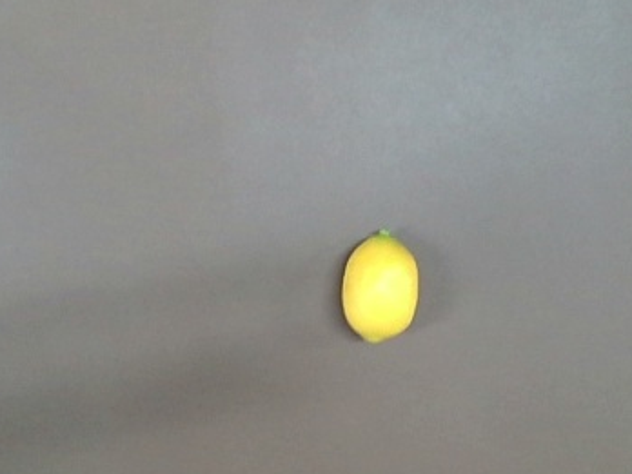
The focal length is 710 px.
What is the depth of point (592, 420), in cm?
61.4
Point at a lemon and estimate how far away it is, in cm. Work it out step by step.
Position in the image: (380, 278)
Edges: (380, 231), (380, 340)
Apparent size = 340 − 231 = 109 px
Physical size ≈ 8.9 cm
Depth = focal length × physical size ÷ apparent size = 710 × 8.9 ÷ 109 = 58.0 cm
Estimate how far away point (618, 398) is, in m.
0.610
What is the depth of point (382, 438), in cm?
63.0
